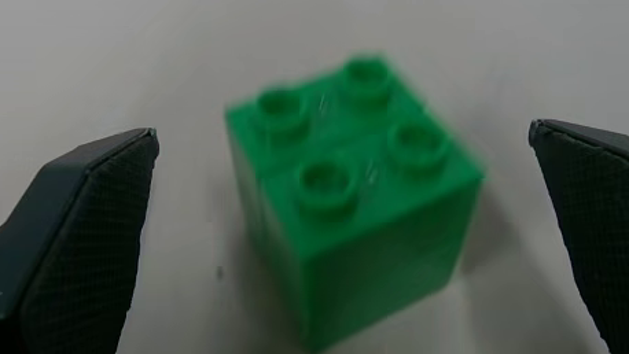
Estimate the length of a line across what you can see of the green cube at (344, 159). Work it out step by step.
Physical span ≈ 4.9 cm
Opposite edges: (306, 82), (414, 302)
Apparent span = √((414 − 306)² + (302 − 82)²) = 245 px
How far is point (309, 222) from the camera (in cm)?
8.6
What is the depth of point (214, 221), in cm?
12.1
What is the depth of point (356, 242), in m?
0.085
